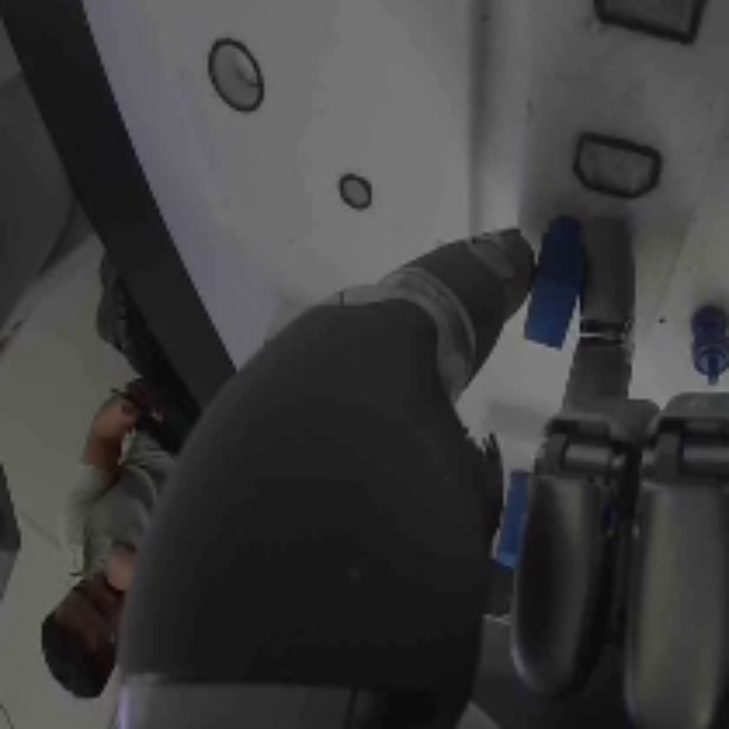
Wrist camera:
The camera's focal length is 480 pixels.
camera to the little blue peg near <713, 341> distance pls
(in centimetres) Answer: 12.1
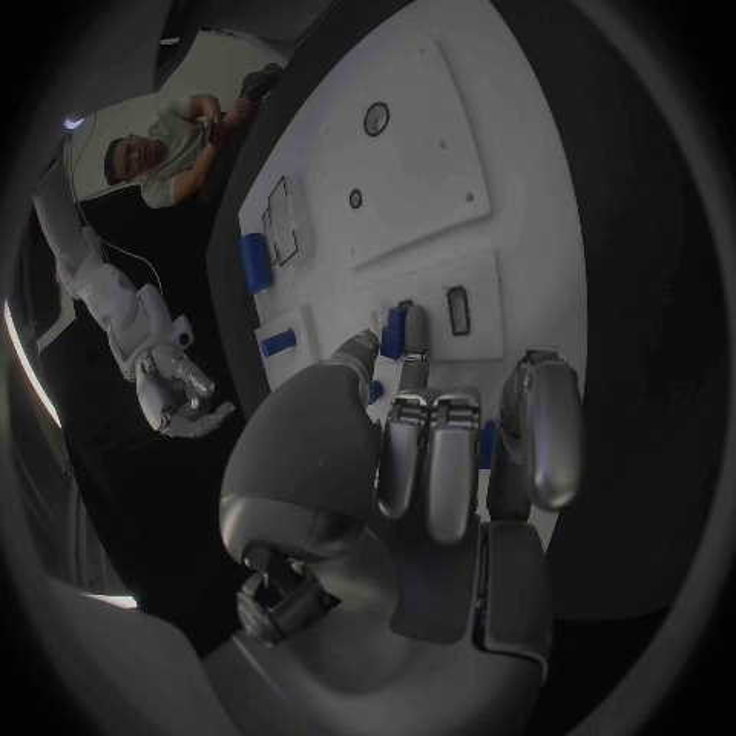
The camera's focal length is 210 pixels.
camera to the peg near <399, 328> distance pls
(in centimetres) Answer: 12.8
